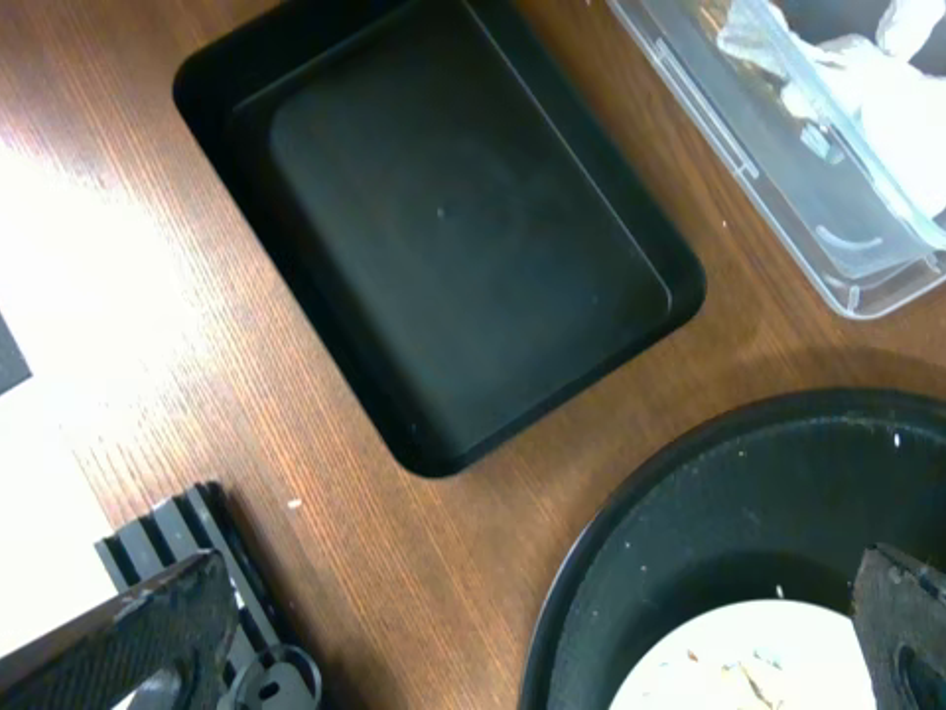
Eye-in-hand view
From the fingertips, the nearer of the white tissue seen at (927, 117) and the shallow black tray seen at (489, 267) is the shallow black tray.
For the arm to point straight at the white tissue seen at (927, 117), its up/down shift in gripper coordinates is 3.6 cm up.
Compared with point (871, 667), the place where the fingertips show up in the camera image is higher.
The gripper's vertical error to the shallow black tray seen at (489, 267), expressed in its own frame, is 4.6 cm down.
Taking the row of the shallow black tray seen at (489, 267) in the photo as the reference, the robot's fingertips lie below it.
